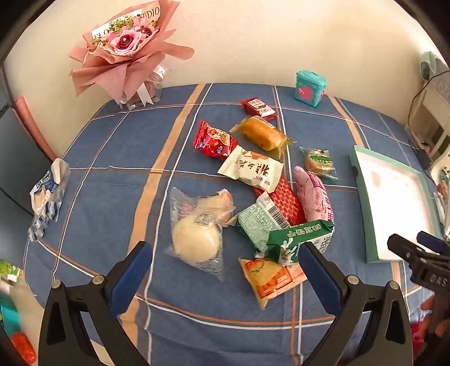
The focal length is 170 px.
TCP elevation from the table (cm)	9.5
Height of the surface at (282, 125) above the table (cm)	0.0
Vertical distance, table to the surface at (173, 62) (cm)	8.2
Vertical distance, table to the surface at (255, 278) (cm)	2.5
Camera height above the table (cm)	22.4
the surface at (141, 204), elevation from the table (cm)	0.0
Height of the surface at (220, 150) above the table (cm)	2.4
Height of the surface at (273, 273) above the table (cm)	2.9
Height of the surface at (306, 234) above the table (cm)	6.4
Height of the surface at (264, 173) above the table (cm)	2.9
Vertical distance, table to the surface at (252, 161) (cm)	2.6
